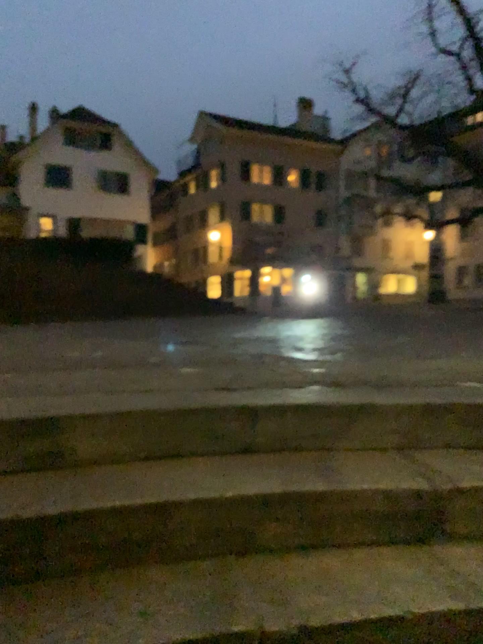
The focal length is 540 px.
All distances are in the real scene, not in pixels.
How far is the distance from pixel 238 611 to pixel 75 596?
359mm

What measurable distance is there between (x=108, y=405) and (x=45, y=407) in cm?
18

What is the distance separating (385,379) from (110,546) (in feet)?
4.32

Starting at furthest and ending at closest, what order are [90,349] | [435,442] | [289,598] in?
[90,349] → [435,442] → [289,598]

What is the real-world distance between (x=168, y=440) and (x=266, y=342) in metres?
2.47

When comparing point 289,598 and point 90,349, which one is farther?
point 90,349

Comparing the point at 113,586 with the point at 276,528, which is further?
the point at 276,528

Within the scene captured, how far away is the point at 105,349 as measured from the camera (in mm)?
3711

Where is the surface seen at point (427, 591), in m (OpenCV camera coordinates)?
(0.43, 0.63, 1.24)

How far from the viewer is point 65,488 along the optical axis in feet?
4.48

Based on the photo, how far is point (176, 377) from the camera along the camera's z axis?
2271 mm

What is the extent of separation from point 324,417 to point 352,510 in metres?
0.42

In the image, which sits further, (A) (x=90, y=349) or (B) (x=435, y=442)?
(A) (x=90, y=349)

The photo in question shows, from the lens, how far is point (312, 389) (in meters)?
1.88

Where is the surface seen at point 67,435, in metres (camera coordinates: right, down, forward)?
(-0.50, 0.35, 1.58)

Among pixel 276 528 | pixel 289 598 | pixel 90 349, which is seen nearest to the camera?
pixel 289 598

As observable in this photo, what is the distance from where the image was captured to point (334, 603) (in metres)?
1.17

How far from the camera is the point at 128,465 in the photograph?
1.55 meters

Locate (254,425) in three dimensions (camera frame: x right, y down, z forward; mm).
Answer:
(45, 360, 1774)

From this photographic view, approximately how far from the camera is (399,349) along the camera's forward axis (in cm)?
341

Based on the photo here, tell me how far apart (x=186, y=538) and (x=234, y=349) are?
2.35 m

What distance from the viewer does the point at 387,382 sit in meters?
2.17

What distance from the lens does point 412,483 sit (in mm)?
1503
